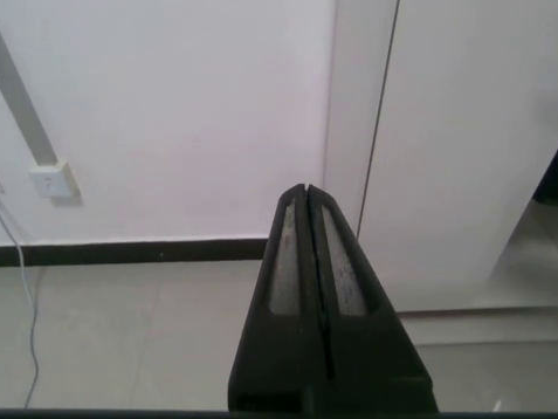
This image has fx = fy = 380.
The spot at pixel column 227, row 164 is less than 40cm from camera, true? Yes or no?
no
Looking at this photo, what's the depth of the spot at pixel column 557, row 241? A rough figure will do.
about 75cm
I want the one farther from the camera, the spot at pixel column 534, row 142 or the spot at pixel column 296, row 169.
the spot at pixel column 296, row 169
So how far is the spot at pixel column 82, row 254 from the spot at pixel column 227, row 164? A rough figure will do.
about 40cm
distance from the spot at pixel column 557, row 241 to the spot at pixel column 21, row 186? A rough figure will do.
about 106cm
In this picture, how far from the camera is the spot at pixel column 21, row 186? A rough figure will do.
about 73cm
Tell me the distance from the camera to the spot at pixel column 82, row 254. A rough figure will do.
about 84cm
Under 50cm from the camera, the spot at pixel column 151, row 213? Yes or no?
no
